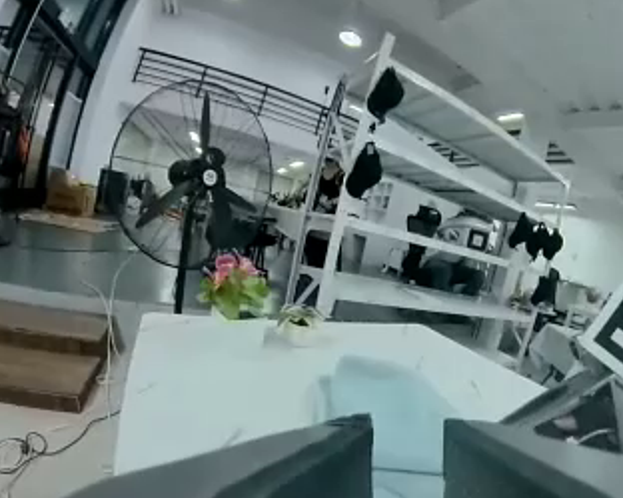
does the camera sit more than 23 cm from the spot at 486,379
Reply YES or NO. YES
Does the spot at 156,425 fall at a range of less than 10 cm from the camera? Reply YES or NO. NO
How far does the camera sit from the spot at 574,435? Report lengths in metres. approx. 0.129 m
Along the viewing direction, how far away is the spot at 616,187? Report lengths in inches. approx. 120.1 in
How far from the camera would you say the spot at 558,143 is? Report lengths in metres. approx. 2.611 m
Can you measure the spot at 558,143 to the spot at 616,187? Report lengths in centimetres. approx. 184.8 cm
